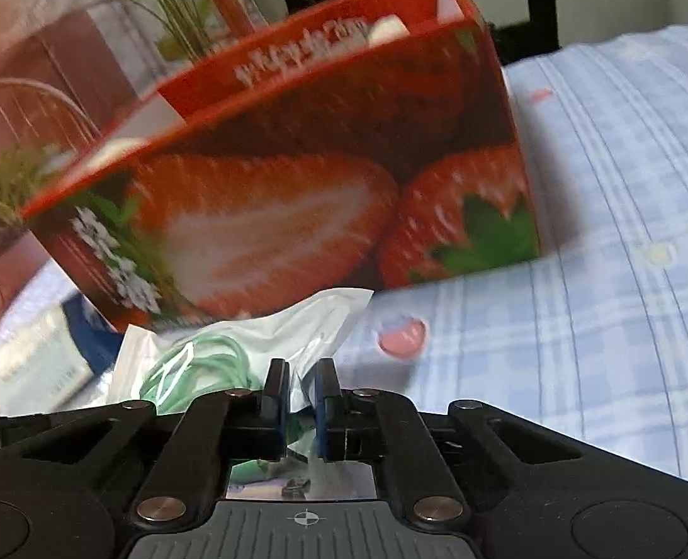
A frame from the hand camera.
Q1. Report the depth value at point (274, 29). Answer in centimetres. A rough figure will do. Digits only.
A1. 37

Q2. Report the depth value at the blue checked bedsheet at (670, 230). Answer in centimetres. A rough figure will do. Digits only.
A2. 20

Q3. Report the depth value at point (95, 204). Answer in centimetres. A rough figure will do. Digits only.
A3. 25

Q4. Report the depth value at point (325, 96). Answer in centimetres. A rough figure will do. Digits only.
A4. 19

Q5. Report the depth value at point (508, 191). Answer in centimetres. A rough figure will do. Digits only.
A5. 21

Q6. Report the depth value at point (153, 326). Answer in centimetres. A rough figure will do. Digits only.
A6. 32

